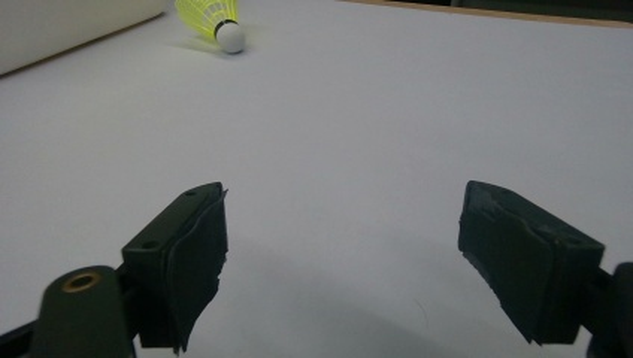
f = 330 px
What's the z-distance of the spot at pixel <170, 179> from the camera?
183 mm
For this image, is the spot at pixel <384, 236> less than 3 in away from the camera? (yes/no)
no
